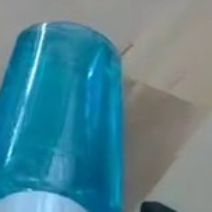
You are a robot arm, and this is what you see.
[request] Distance between the blue bottle at (52, 119) and the spot at (112, 152) please
[reply] 1.5 cm
[request] Range to the spot at (167, 205)?
1) 6.5 cm 2) 10.2 cm 3) 4.1 cm 4) 2.6 cm
[reply] 2)
[request] What's the distance from my viewpoint to the blue bottle at (52, 119)?
1) 16.5 cm 2) 6.1 cm 3) 27.1 cm 4) 10.0 cm
[reply] 4)
[request] How far from the camera would you say the spot at (34, 183) is?
1) 16.9 cm 2) 32.6 cm 3) 8.8 cm
[reply] 3)
[request] Give me the range from the camera to the spot at (71, 165).
1) 14.2 cm 2) 9.3 cm
[reply] 2)
[request] So how far away from us is the spot at (52, 172) in this picture?
1) 36.4 cm 2) 9.0 cm 3) 18.1 cm
[reply] 2)
